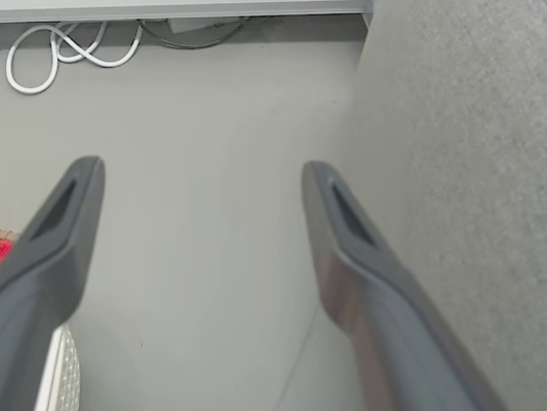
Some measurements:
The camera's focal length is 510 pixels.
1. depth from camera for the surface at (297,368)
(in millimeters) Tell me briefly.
Along the camera's viewing axis, the surface at (297,368) is 451 mm out.
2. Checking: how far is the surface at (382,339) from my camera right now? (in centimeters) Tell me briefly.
The depth of the surface at (382,339) is 7.3 cm.
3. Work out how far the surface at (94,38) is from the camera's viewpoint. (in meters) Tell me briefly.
The camera is separated from the surface at (94,38) by 0.702 m.
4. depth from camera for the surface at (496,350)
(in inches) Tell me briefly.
The distance between the lens and the surface at (496,350) is 7.2 in.
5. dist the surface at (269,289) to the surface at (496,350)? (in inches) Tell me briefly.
The distance separating the surface at (269,289) and the surface at (496,350) is roughly 12.6 in.
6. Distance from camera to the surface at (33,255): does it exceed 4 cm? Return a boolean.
True
